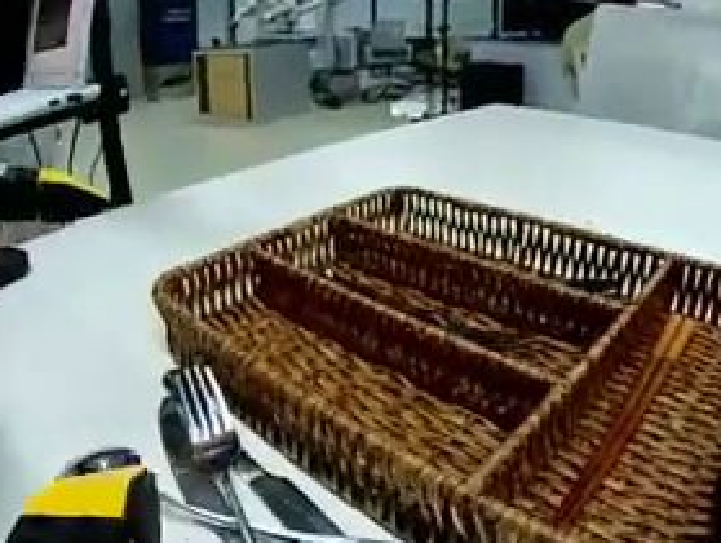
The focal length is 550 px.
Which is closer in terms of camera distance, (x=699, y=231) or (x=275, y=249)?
(x=275, y=249)

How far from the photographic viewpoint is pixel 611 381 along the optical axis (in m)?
0.290

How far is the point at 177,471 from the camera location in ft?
0.866

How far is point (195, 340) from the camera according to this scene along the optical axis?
310 mm

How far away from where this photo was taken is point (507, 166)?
721 mm

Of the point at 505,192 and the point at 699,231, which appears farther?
the point at 505,192

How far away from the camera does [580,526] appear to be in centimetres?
20.9

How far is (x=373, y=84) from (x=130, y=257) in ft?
16.567

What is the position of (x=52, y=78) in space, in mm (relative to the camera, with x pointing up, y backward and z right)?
(273, -678, -460)

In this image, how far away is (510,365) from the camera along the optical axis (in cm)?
25.7

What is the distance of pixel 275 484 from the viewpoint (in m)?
0.256

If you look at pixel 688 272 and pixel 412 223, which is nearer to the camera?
pixel 688 272

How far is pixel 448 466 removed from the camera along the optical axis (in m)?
0.253

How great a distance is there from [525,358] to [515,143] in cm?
59.4

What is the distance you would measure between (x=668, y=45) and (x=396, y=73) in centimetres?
445.0

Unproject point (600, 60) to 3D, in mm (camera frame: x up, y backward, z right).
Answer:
(470, -1069, 527)

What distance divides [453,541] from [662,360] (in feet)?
0.609

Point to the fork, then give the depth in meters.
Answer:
[246, 536], 0.221 meters
